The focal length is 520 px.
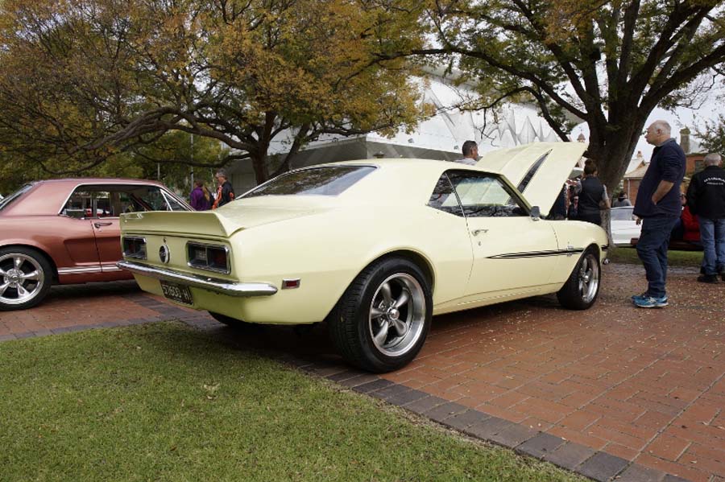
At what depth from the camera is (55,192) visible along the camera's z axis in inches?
256

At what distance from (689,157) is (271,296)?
55413mm

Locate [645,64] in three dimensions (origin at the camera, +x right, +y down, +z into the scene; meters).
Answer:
(5.99, -3.73, 11.05)

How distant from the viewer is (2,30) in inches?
551

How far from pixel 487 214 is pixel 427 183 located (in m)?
0.76

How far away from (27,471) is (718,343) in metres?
5.02

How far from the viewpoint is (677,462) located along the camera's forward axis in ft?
8.05

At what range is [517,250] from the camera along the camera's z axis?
4.69 meters

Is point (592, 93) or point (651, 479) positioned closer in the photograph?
point (651, 479)

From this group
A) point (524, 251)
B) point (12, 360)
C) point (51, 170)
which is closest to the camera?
point (12, 360)

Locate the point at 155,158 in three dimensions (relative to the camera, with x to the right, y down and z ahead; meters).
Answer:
(-9.38, -3.73, 23.72)

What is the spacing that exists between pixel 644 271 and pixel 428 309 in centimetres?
695

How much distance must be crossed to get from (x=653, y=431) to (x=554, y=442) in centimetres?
61

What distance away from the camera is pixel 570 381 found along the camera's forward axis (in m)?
3.52

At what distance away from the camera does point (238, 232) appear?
3.14 m

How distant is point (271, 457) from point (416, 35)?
1141 cm

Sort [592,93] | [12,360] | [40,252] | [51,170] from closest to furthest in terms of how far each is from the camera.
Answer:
[12,360] → [40,252] → [592,93] → [51,170]

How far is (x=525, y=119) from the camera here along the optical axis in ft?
138

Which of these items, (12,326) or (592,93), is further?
(592,93)

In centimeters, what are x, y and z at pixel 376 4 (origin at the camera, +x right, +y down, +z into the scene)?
(33, -558, 1231)

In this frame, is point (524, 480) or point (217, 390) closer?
point (524, 480)

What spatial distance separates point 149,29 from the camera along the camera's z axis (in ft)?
42.7

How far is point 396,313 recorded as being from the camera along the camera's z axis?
148 inches
